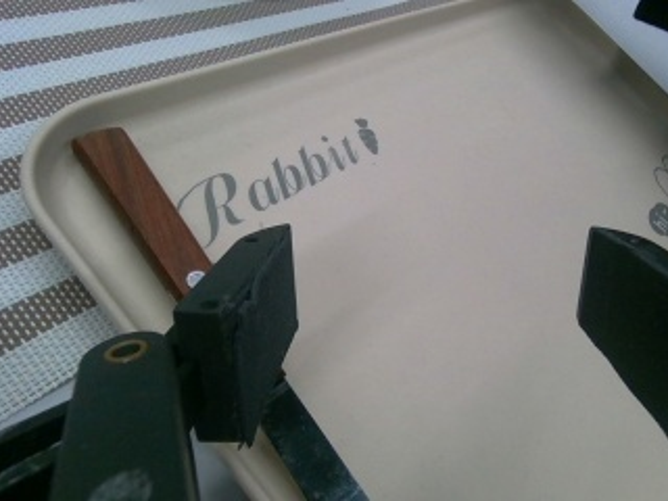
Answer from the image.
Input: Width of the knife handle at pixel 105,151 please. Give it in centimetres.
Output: 1.4 cm
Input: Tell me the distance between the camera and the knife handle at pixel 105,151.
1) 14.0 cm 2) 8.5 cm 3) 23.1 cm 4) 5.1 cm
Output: 1)
